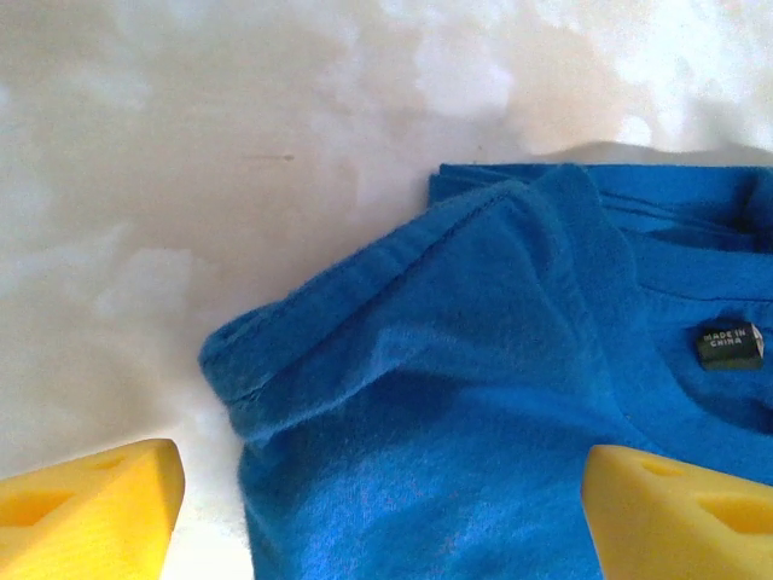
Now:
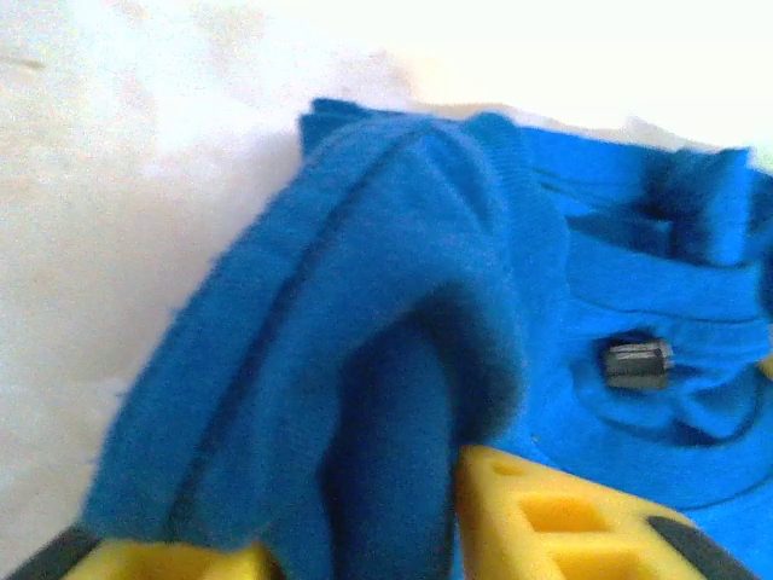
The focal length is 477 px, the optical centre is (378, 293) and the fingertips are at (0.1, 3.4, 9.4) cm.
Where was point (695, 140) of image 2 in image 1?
out of view
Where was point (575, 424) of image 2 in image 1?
[670, 408]
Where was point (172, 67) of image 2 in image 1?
[366, 150]
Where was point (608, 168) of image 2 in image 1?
[697, 190]
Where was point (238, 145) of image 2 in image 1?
[405, 197]
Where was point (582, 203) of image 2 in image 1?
[673, 222]
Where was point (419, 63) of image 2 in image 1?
[536, 119]
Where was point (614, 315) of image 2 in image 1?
[697, 304]
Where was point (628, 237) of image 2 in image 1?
[714, 243]
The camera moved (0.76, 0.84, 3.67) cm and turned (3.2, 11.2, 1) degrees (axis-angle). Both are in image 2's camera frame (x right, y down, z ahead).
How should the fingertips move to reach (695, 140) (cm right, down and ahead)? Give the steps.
In image 1: out of view, so can't triangulate
Depth ≈ 15.6 cm
Right of the camera ≈ 10.5 cm
Down from the camera ≈ -5.1 cm
From the fingertips = (right, down, depth) - fingertips = (10.5, -5.1, 15.6) - (0.1, 3.4, 9.4) = (10.4, -8.5, 6.2) cm
Is that point where the fingertips would close? no
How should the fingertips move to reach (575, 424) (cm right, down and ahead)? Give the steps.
In image 1: (670, 408)
Lens distortion: too large to triangulate
Depth ≈ 12.1 cm
Right of the camera = (x - centre x) * depth / focal length = (575 - 378) * 12.1 / 477 = 5.0 cm
Down from the camera = (y - centre y) * depth / focal length = (424 - 293) * 12.1 / 477 = 3.3 cm
From the fingertips = (right, down, depth) - fingertips = (5.0, 3.3, 12.1) - (0.1, 3.4, 9.4) = (4.9, -0.1, 2.7) cm
Is that point where the fingertips would close? no
